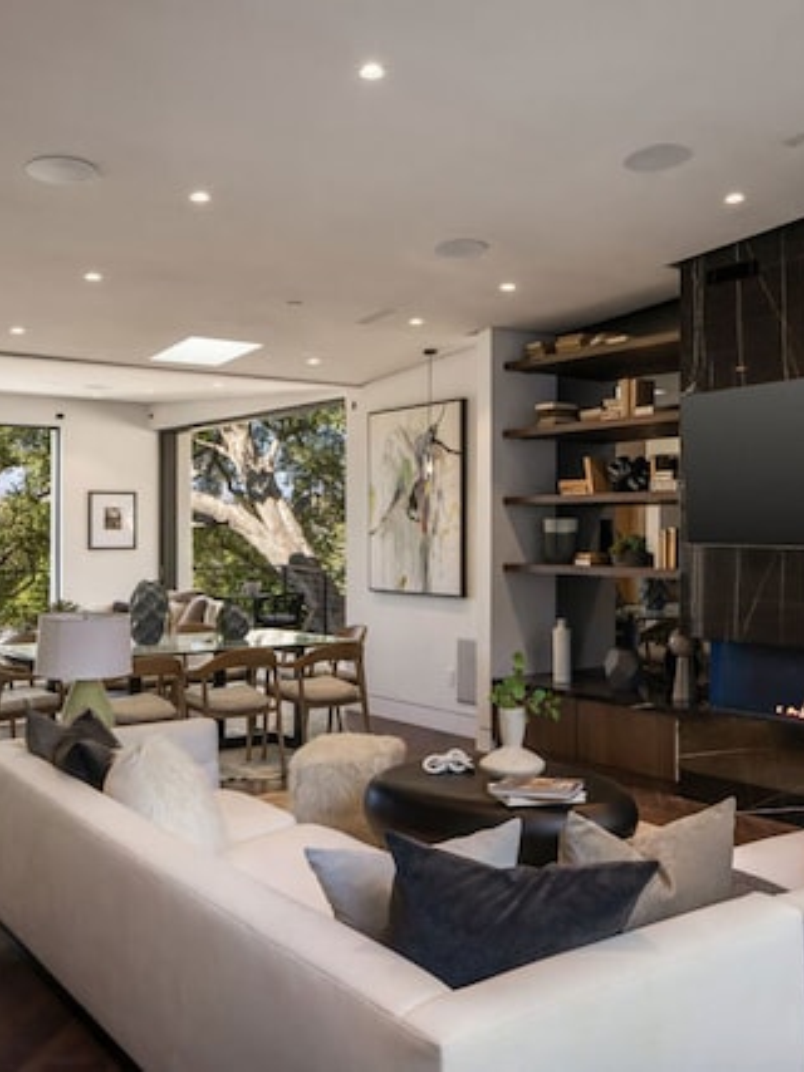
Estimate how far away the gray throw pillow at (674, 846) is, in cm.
221.1
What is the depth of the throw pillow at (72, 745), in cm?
344.5
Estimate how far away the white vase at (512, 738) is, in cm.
406.6
